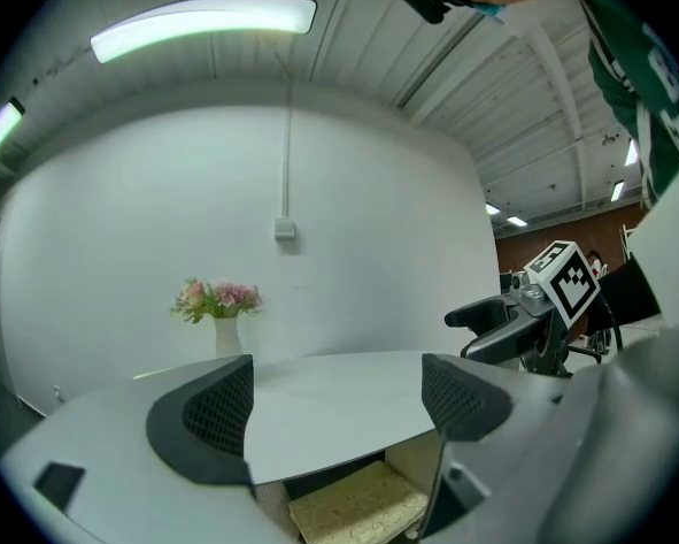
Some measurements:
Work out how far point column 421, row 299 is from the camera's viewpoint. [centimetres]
~99.1 cm
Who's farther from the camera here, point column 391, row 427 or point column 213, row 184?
point column 213, row 184
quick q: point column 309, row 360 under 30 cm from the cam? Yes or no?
no
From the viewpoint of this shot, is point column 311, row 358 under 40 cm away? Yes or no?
no
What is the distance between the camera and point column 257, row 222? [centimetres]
~72.9 cm
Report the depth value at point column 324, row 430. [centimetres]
~29.5 cm
